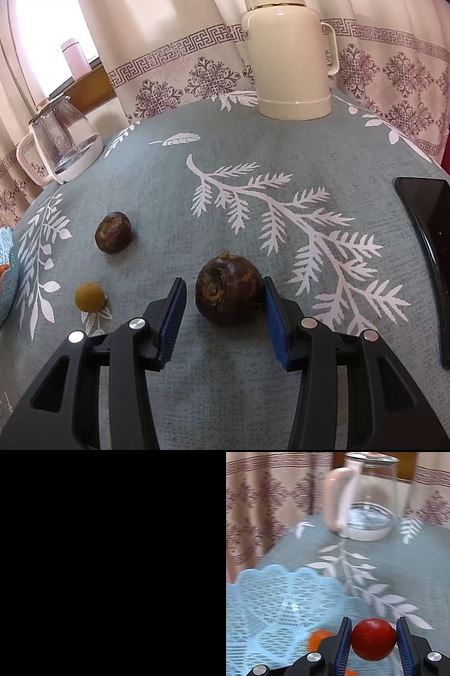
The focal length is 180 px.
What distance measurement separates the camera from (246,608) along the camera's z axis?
0.215 meters

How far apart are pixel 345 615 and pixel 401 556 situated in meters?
0.207

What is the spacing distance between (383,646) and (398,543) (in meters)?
0.338

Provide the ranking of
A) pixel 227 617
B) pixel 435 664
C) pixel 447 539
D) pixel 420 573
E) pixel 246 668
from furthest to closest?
pixel 447 539, pixel 420 573, pixel 227 617, pixel 246 668, pixel 435 664

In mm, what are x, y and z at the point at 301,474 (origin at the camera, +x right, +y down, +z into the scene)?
(-130, -290, 537)

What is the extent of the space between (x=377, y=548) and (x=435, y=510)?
0.992 ft

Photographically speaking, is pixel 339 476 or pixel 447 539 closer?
pixel 339 476

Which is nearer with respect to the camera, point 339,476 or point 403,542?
point 339,476

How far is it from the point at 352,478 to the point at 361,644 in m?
0.319

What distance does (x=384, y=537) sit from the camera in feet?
1.399

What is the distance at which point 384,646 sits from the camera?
104 millimetres

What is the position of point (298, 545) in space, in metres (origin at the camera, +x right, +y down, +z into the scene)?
(-0.082, -0.039, 0.376)

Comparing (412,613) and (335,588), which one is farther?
(412,613)

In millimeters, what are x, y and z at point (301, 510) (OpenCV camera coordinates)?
(-132, -186, 612)

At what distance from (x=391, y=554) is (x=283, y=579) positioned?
0.760 feet

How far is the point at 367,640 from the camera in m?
0.105

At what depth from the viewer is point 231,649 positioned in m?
0.179

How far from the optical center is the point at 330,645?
0.088 meters

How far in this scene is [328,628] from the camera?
0.223 m

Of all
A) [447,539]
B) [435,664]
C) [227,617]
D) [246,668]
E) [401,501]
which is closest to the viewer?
[435,664]

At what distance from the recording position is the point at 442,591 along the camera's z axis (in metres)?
0.285

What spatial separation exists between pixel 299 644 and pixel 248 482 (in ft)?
1.979

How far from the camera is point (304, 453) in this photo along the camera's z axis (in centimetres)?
49.8
